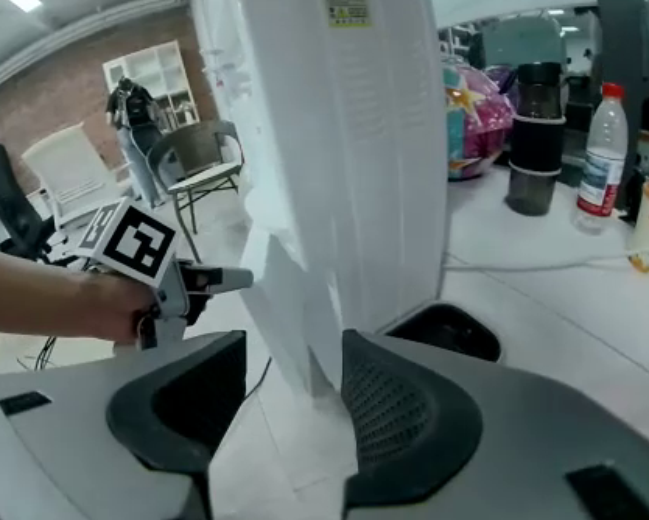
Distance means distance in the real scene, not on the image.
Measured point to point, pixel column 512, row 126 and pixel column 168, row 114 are 350 centimetres apart.
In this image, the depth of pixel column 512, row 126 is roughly 32 centimetres.
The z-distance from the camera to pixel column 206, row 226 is 149 centimetres.
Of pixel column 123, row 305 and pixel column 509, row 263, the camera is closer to pixel column 123, row 305.
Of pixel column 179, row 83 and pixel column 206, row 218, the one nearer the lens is pixel column 206, row 218.
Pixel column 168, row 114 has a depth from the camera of 231 centimetres.
